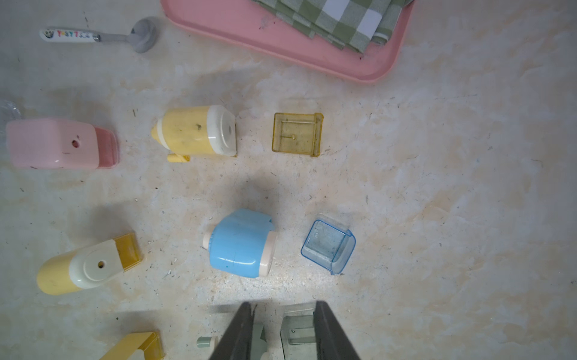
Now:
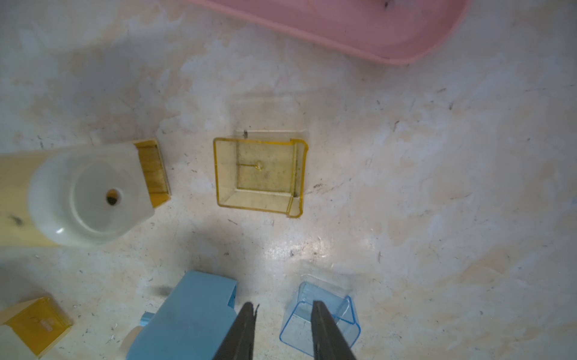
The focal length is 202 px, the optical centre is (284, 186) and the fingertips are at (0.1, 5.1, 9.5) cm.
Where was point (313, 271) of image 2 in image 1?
[324, 210]
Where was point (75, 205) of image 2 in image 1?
[222, 125]
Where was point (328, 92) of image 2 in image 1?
[333, 97]
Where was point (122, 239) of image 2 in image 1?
[198, 186]
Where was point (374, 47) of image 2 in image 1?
[356, 76]
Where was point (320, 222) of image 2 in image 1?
[328, 174]
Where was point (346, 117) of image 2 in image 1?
[343, 111]
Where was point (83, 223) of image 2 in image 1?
[223, 136]
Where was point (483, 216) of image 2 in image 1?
[427, 170]
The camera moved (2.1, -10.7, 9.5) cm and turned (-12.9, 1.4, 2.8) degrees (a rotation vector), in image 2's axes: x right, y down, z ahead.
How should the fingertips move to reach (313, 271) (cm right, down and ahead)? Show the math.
Same point in image 1: (324, 210)
Lens distortion: small
Corrected for the turn = (324, 210) rotated by (12.9, -1.4, -2.8) degrees = (319, 162)
Parallax in y = 162 - 271 = -109 px
Pixels from centre = 162 - 186 = -24 px
Depth = (focal length * move down - pixels from centre * move ahead) / parallax = (202 * (-10.7) - (-24) * 9.5) / (-109) = (-2161.4 - (-228)) / (-109) = -1933.4 / (-109) = 17.7 cm
Right of the camera ~ 2.5 cm
Down from the camera ~ 6.9 cm
Offset = (right, down, depth) - fingertips = (2.5, 6.9, 17.7) - (0.1, 5.1, 9.5) = (2.4, 1.8, 8.2) cm
Between the fingers? no
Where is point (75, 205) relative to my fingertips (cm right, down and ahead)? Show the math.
Same point in image 1: (222, 125)
Lens distortion: small, but non-square pixels can throw off triangulation
Depth ~ 9.0 cm
Right of the camera = (x - centre x) * depth / focal length = (75 - 284) * 9.0 / 202 = -9.3 cm
Down from the camera = (y - centre y) * depth / focal length = (205 - 186) * 9.0 / 202 = 0.8 cm
Offset = (right, down, depth) - fingertips = (-9.3, 0.8, 9.0) - (0.1, 5.1, 9.5) = (-9.4, -4.3, -0.5) cm
Between the fingers? no
